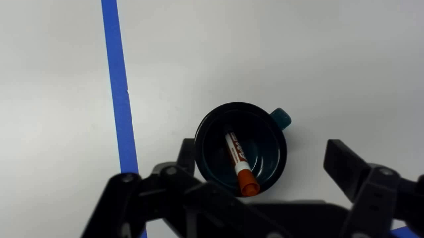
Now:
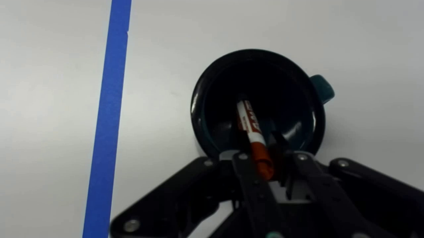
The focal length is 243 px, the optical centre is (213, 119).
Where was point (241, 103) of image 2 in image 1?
[228, 135]
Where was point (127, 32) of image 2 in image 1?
[127, 91]
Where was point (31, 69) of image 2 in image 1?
[58, 136]
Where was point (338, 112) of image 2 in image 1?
[299, 123]
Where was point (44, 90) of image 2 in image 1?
[73, 150]
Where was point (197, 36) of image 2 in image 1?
[183, 82]
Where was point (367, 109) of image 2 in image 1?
[323, 115]
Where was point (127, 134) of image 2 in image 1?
[146, 172]
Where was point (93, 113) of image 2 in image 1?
[116, 161]
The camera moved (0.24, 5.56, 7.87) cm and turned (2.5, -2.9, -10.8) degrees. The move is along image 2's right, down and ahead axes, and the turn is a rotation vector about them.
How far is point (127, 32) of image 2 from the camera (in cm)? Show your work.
Match in image 1: (127, 91)
Lens distortion: small
Without the rotation = (127, 91) rotated by (-2.5, 2.9, 10.8) degrees = (147, 88)
Shift in y = 88 - 32 = 56 px
Pixels from centre = 88 - 119 = -31 px
Depth = (focal length * move down - pixels from centre * move ahead) / shift = (243 * 5.56 - (-31) * 7.87) / 56 = (1351.08 - (-243.97)) / 56 = 1595.05 / 56 = 28.5 cm
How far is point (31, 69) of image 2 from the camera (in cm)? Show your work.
Match in image 1: (58, 136)
Lens distortion: small
Without the rotation = (58, 136) rotated by (-2.5, 2.9, 10.8) degrees = (73, 119)
Shift in y = 119 - 69 = 50 px
Pixels from centre = 119 - 119 = 0 px
Depth = (focal length * move down - pixels from centre * move ahead) / shift = (243 * 5.56 - 0 * 7.87) / 50 = (1351.08 - 0) / 50 = 1351.08 / 50 = 27.0 cm
